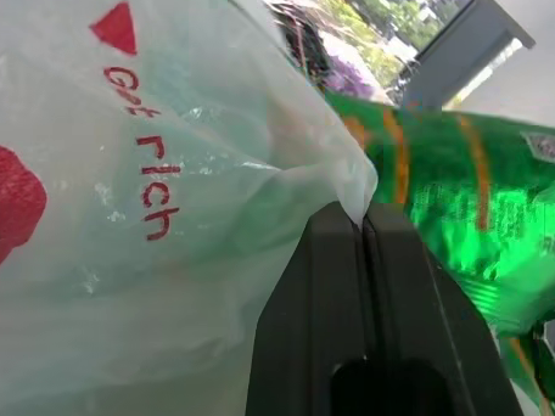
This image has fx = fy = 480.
- What depth does the camera see the packet at pixel (463, 196) at? (in centimetres) Tell me briefly.
- 11.1 centimeters or so.
- At what distance from the camera does pixel (393, 147) appear? (in centimetres) Tell me briefly.
- Maybe 11.4 centimeters.
- What is the depth value of pixel (391, 314)? (in centimetres) Tell me briefly.
- It's roughly 6.5 centimeters from the lens.
- How far does the camera sit from pixel (338, 277)? (in centimetres) Tell me briefly.
- Looks like 7.0 centimeters.
- Estimate the camera's range to pixel (476, 125). (in centimetres) Tell me briefly.
- Looks like 12.9 centimeters.
- Compare pixel (541, 247) with pixel (392, 241): which one is closer to the camera? Tell me briefly.
- I'd say pixel (392, 241).
- Straight-line distance, pixel (391, 314) to the packet at pixel (463, 196)? (in centimetres) Tell me briefly.
- Roughly 5.6 centimeters in a straight line.
